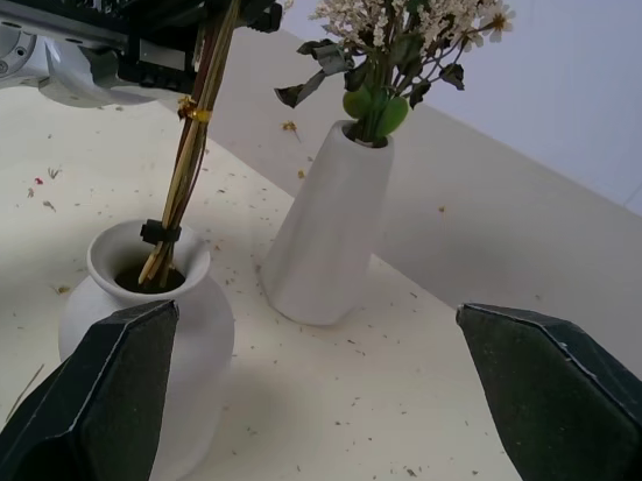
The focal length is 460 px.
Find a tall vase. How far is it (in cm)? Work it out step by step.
Pixel: (312, 275)
Endpoints: (292, 204), (373, 245)
Span in pixels = sqrt((373 - 292)**2 + (245 - 204)**2) = 91 px
True span ~ 6.1 cm
Distance = focal length * true span / span in pixels = 460 * 6.1 / 91 = 30.8 cm
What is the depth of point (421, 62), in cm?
24.4
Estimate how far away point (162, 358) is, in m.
0.096
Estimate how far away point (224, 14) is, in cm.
14.3
